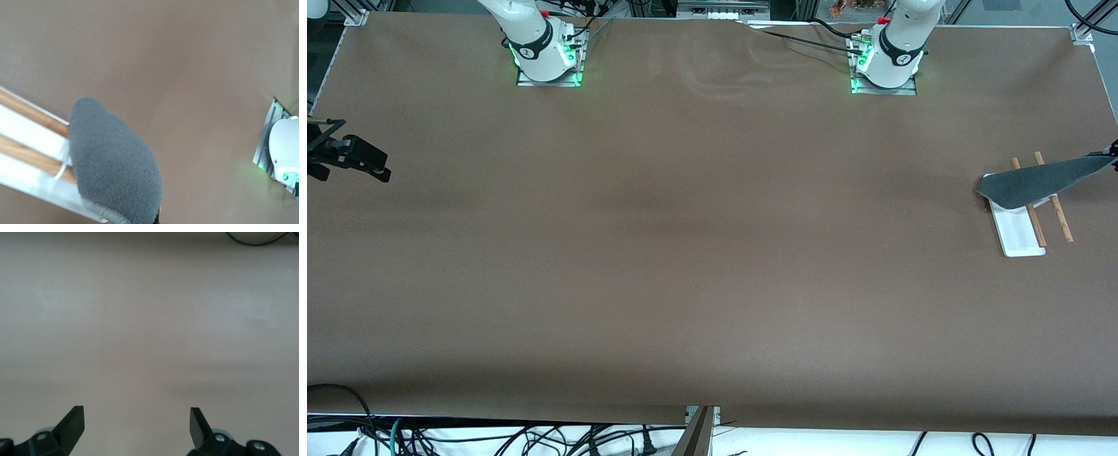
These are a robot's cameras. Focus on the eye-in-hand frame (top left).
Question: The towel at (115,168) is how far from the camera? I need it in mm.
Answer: Roughly 144 mm.

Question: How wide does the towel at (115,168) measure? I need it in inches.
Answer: Around 2 in, I'd say.

